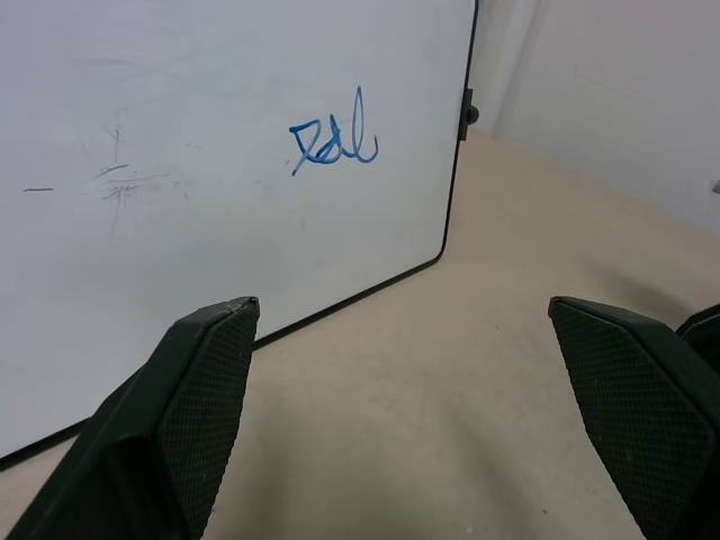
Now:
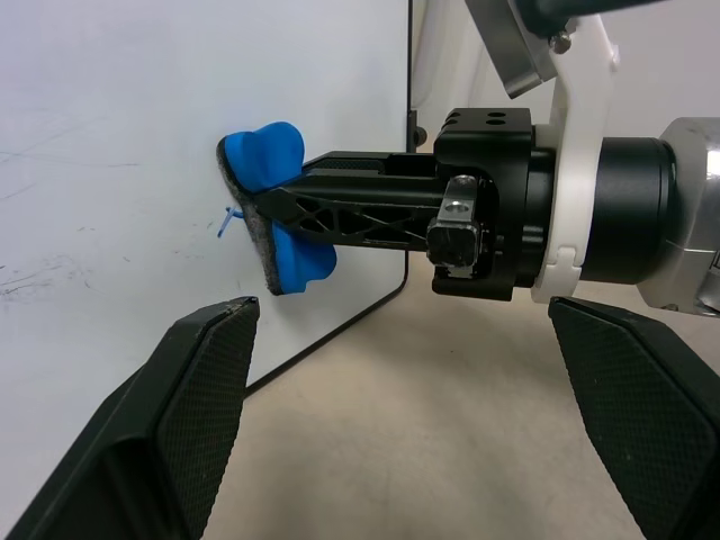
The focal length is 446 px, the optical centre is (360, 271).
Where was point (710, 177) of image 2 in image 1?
out of view
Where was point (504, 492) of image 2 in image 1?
[529, 473]
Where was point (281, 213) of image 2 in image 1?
moved
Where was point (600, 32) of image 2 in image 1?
out of view
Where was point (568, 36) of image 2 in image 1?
out of view
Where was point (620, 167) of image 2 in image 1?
moved
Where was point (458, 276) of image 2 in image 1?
moved
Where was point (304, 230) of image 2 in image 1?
moved
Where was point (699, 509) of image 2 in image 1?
on the gripper
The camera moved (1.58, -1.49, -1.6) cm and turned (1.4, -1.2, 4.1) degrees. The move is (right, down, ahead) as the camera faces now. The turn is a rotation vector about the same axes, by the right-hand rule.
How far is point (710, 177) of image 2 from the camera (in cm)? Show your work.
In image 1: out of view, so can't triangulate
Depth by eye: about 11.5 cm
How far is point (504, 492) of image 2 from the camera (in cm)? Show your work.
In image 1: (529, 473)
Lens distortion: small
Without the rotation = (529, 473) rotated by (-1.4, 1.2, -4.1) degrees = (556, 475)
Disparity in x = 556 - 504 = 52 px
Pixels from centre = 556 - 360 = 196 px
Depth = (focal length * move right - pixels from centre * move ahead) / disparity = (446 * 1.58 - 196 * (-1.6)) / 52 = (704.68 - (-313.6)) / 52 = 1018.28 / 52 = 19.6 cm
